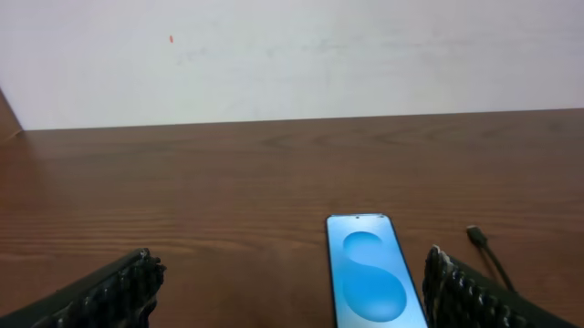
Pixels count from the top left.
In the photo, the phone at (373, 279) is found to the right of the gripper.
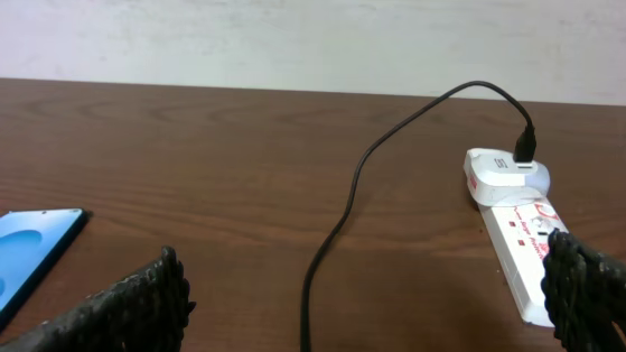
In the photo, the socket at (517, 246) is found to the right of the gripper.
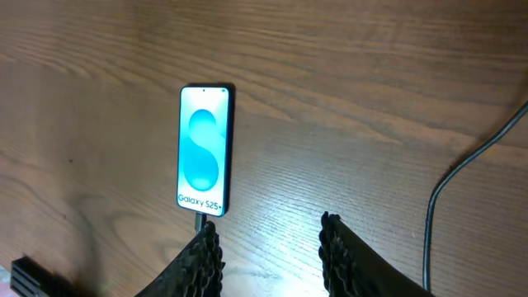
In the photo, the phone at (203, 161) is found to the left of the gripper.
